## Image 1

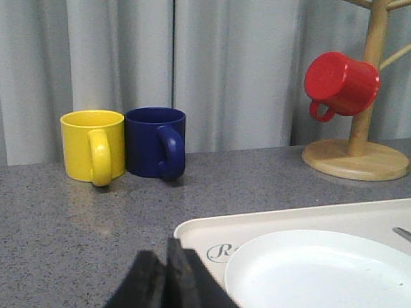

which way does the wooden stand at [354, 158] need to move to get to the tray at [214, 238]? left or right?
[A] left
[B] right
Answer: A
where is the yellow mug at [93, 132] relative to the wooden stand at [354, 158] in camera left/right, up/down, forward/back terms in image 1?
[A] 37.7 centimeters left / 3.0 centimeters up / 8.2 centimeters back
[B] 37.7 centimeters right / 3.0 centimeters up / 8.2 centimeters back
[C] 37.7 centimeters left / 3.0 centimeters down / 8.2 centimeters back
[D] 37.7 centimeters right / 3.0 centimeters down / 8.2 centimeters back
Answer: A
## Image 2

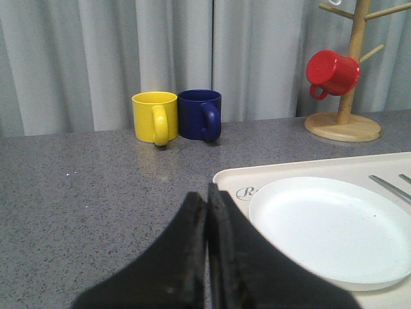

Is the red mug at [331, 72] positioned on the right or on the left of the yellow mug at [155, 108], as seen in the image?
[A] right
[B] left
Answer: A
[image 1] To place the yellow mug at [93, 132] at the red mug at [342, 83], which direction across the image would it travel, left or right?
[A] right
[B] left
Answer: A
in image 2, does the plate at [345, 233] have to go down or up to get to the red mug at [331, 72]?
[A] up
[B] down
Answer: A
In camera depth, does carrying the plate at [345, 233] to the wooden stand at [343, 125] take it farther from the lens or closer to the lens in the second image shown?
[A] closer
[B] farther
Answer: B
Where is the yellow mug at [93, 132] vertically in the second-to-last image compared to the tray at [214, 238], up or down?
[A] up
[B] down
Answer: A
